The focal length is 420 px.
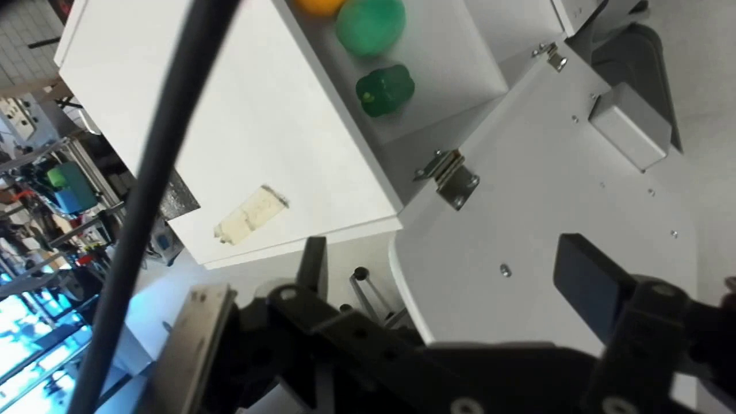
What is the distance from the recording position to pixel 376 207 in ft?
0.843

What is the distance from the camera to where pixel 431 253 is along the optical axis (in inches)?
10.35

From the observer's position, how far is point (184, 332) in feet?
0.321

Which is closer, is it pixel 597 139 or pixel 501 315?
pixel 501 315

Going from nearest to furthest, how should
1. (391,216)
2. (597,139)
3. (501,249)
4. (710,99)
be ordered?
(391,216), (501,249), (597,139), (710,99)

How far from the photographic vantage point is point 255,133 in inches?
11.43

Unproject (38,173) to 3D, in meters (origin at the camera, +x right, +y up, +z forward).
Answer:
(-1.462, 0.153, 1.873)

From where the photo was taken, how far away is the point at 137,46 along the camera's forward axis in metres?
0.314

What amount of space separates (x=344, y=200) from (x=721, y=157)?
4.664 feet

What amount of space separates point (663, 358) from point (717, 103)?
146.4 cm

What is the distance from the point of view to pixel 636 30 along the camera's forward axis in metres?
0.981

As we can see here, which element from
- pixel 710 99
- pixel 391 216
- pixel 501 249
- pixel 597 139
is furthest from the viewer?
pixel 710 99

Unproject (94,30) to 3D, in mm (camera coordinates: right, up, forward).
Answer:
(-217, 141, 334)

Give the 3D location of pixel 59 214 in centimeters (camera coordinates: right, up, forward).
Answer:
(-141.9, -3.0, 194.0)

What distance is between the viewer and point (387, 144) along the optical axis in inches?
19.90

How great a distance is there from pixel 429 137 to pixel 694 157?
1.258 m

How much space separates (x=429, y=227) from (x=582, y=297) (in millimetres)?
135

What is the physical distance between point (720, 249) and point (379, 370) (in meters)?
1.677

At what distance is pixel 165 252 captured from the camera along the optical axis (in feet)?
8.240

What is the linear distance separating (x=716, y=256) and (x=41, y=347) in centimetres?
442.4

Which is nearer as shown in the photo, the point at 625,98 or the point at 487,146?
the point at 487,146

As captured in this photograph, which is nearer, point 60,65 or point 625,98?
point 60,65

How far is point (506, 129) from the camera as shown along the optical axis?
0.383 m
